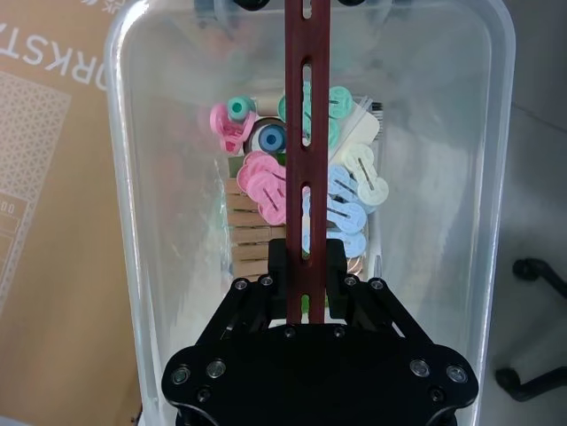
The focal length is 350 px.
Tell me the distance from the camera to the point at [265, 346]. Maybe 0.116 meters.
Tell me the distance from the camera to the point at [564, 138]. Maybe 0.991 meters.
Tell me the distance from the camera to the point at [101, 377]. Maybe 0.491 meters.
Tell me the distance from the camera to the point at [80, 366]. Maybe 0.489 meters.
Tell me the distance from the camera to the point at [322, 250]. Maybe 0.165 meters.
